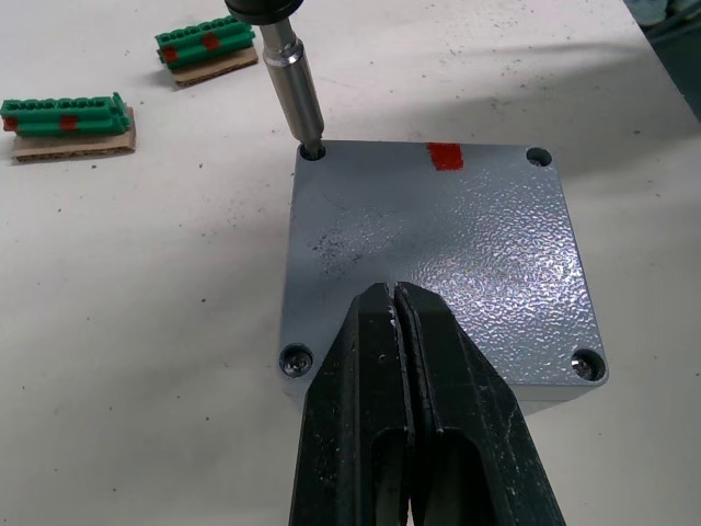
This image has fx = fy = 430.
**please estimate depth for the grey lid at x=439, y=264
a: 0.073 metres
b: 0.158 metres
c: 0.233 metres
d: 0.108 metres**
d

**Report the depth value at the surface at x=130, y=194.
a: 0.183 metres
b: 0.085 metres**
a

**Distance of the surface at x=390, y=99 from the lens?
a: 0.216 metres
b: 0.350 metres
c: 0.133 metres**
a

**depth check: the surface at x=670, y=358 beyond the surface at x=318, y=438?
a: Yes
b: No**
a

